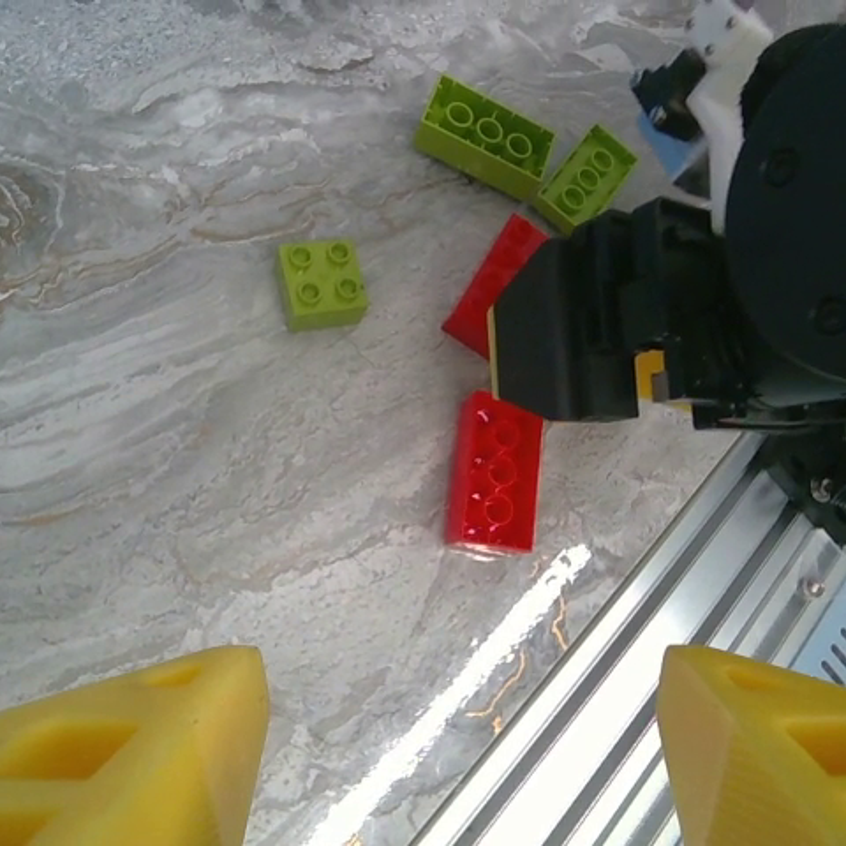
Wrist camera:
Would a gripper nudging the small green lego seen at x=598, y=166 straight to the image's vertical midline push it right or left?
left
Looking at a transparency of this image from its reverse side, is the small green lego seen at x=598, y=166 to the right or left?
left
